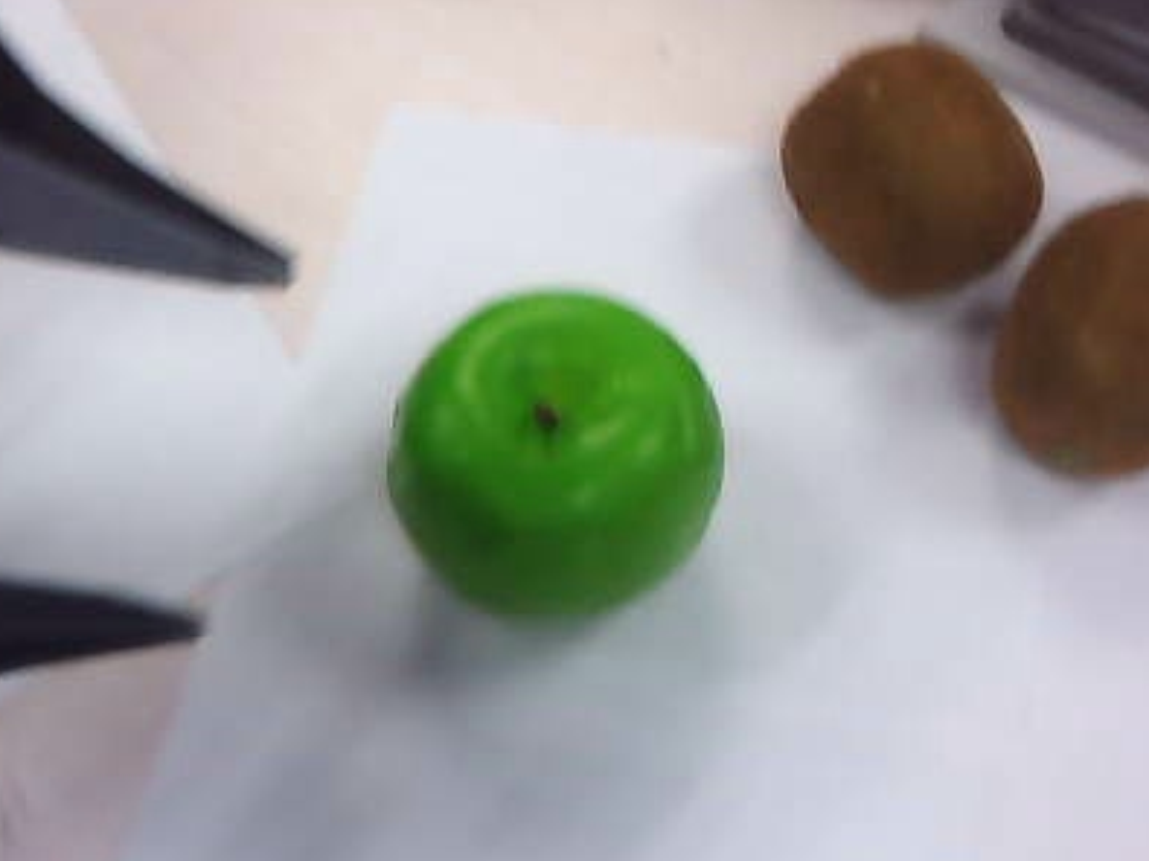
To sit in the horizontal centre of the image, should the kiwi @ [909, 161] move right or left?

left

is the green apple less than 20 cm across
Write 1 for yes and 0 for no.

1

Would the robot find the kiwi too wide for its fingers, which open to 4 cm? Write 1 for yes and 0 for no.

1

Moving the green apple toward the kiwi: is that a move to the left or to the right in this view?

right

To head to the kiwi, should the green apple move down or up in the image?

up

